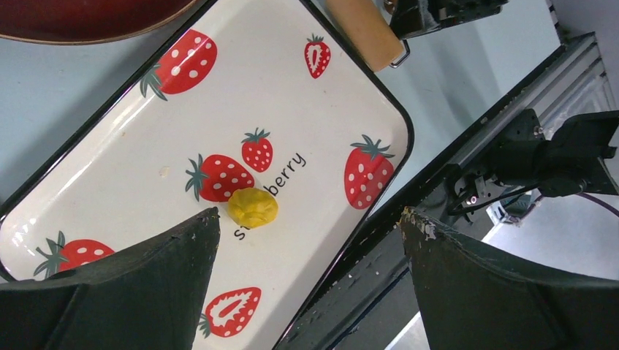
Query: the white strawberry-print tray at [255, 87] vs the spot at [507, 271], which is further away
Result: the white strawberry-print tray at [255, 87]
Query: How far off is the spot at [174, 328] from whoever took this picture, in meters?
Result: 0.101m
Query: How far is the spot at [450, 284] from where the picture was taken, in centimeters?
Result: 9.5cm
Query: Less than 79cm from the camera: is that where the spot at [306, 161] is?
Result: yes
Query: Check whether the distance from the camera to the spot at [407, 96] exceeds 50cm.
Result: no
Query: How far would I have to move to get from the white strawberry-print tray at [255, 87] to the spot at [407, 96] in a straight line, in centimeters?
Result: 19.3cm
